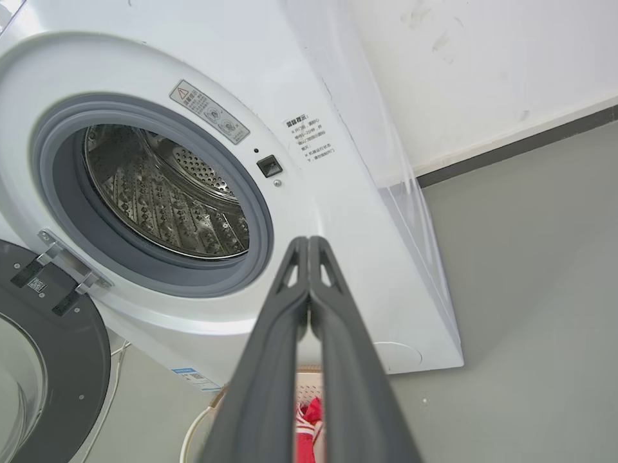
the spot at pixel (454, 94)-the spot at pixel (223, 59) closer to camera = the spot at pixel (223, 59)
lens-to-spot at pixel (291, 222) distance = 406 mm
true distance the spot at pixel (291, 222) to the spot at pixel (450, 32) = 659 mm
the spot at pixel (450, 32) farther than the spot at pixel (223, 64) by = 455 mm
depth at the spot at pixel (490, 339) = 573 mm
the spot at pixel (124, 348) depth estimate = 1216 mm
distance between the spot at pixel (223, 64) and the spot at pixel (454, 94) = 735 mm
